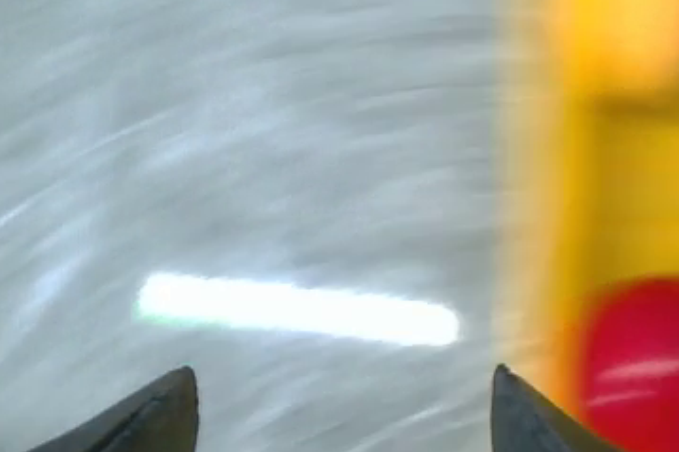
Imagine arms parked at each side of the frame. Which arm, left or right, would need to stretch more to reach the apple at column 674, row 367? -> Left.
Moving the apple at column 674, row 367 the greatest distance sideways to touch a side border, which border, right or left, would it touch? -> Left.
